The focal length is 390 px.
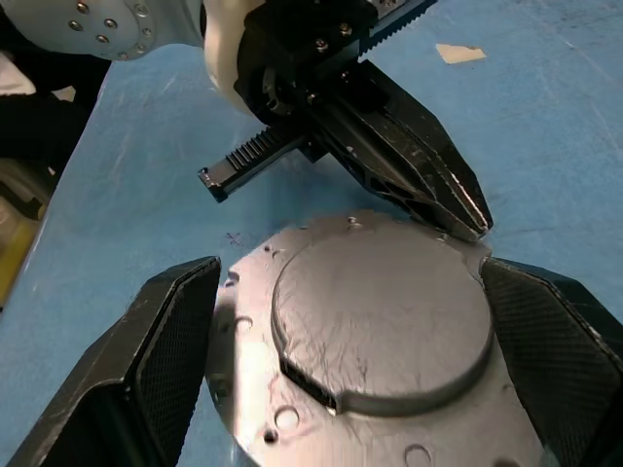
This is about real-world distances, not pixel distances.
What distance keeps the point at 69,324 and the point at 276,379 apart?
0.142 m

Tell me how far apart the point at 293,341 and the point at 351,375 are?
0.048 ft

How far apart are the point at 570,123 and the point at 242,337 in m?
0.191

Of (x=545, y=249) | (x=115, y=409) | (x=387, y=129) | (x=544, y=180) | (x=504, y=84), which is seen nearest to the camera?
(x=115, y=409)

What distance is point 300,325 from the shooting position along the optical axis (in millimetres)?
88

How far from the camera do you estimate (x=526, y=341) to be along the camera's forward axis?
0.079 metres

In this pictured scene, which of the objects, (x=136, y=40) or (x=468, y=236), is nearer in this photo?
(x=468, y=236)

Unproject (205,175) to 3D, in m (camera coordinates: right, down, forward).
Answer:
(-0.034, -0.020, 0.130)

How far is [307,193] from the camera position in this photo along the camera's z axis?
0.197 meters

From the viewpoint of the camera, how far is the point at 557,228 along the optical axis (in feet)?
0.507

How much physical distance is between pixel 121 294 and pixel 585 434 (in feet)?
0.597

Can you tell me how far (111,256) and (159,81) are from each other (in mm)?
176

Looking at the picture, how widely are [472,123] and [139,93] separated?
0.820ft

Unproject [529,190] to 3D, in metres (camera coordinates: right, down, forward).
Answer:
(0.097, -0.019, 0.169)

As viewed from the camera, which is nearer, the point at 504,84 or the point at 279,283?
the point at 279,283

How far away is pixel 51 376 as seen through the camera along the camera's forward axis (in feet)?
0.534

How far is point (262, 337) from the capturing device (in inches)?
3.57

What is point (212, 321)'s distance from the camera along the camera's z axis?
3.86 inches

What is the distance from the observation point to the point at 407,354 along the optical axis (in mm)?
82

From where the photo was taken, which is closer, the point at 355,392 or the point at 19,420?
the point at 355,392

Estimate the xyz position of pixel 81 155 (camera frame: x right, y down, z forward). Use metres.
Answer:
(-0.158, -0.055, 0.267)

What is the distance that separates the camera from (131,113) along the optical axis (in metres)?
0.290

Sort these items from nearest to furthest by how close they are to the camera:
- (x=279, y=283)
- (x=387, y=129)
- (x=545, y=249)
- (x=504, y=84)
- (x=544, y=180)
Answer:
1. (x=279, y=283)
2. (x=387, y=129)
3. (x=545, y=249)
4. (x=544, y=180)
5. (x=504, y=84)
